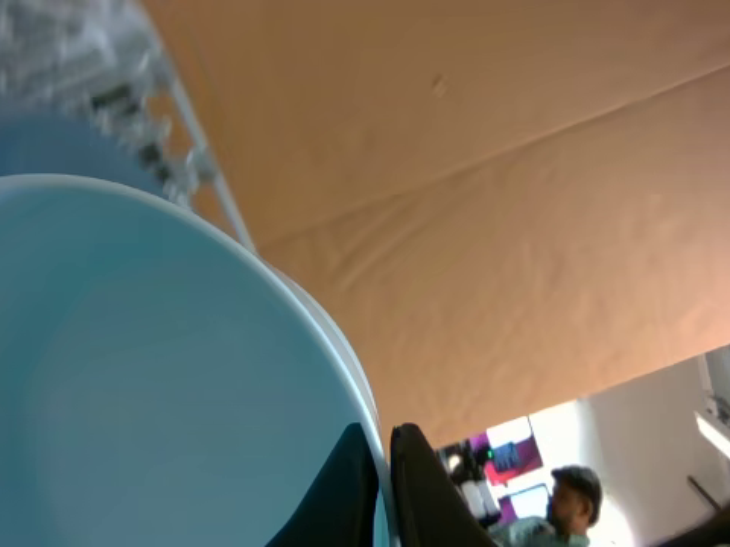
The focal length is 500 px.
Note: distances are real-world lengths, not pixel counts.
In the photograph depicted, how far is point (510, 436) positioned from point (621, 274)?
2.21m

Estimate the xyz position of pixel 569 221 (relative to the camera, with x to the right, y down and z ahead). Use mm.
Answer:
(290, -74, 688)

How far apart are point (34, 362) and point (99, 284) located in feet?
0.09

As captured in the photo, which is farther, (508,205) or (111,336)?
(508,205)

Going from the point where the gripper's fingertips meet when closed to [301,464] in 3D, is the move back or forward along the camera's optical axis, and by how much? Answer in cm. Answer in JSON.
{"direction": "forward", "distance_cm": 2.8}

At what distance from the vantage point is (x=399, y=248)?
2.305 feet

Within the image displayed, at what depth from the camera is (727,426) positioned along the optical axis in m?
3.40

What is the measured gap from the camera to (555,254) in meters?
0.70

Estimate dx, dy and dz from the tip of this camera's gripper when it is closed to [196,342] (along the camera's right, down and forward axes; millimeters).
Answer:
(-46, -16, 33)

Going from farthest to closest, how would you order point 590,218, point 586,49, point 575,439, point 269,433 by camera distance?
point 575,439 → point 590,218 → point 586,49 → point 269,433

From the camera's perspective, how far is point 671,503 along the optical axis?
3.74 metres

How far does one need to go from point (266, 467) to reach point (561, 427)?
3982 mm

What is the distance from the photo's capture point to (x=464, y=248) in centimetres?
70.1

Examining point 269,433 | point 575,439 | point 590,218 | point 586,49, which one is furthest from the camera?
point 575,439

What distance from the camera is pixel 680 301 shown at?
0.72 meters

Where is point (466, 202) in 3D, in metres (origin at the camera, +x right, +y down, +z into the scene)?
(0.141, -0.098, 0.683)

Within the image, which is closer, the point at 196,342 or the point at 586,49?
the point at 196,342

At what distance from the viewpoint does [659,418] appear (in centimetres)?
359.5

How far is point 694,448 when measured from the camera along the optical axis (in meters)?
3.63

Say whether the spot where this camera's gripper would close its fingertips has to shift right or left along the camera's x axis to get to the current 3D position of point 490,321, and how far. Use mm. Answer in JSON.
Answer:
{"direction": "right", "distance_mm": 185}

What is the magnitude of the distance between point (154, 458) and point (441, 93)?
605 mm

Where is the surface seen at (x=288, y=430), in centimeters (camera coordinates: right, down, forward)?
(-1.9, 3.9, 12.4)

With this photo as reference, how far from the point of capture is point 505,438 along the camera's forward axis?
268.4 centimetres

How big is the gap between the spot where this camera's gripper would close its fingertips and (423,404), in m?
0.70

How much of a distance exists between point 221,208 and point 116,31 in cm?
17.9

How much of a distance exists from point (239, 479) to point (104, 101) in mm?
443

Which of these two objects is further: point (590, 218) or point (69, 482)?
point (590, 218)
